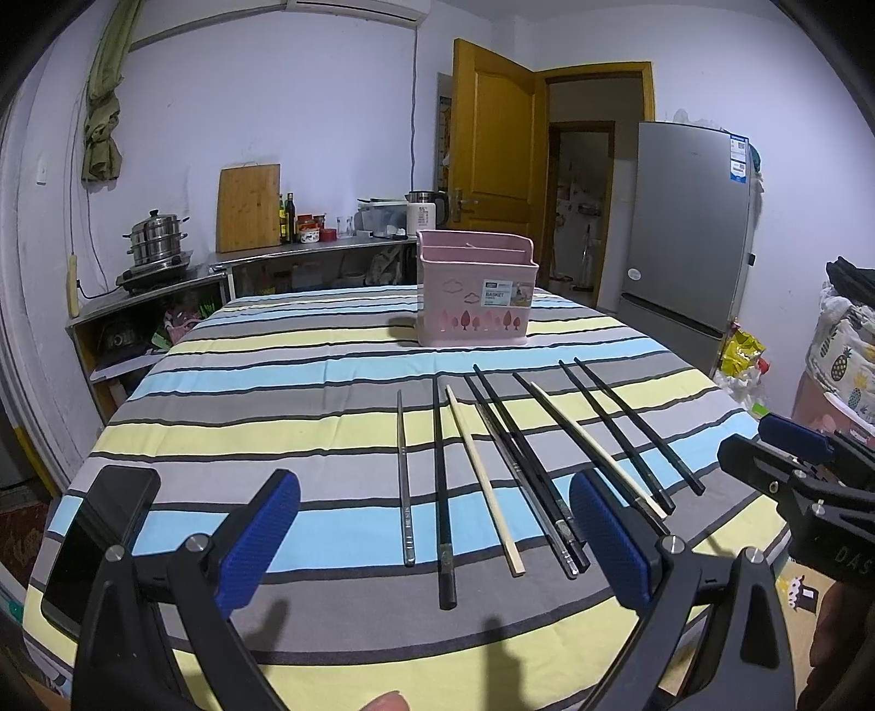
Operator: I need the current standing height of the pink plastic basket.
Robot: About 11.9cm
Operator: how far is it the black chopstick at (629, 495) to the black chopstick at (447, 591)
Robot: About 14.9cm
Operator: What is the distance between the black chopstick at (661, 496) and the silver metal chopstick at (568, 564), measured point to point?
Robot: About 10.2cm
